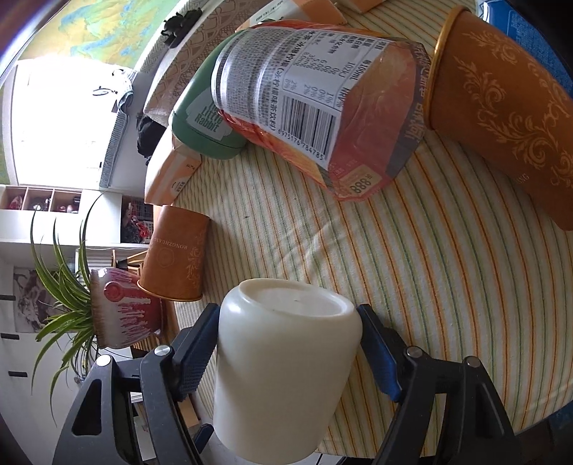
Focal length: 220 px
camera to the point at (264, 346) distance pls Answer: The camera is 7.6 centimeters from the point at (264, 346).
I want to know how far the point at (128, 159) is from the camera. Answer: It's about 159.6 centimeters away.
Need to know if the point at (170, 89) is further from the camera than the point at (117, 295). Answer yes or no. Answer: yes
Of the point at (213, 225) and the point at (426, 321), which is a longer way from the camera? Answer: The point at (213, 225) sits farther back.
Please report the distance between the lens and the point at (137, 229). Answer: The point at (137, 229) sits about 208.2 centimeters away.
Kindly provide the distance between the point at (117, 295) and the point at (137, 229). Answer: Looks like 230.1 centimeters.
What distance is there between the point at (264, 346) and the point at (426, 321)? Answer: The distance is about 8.6 centimeters.
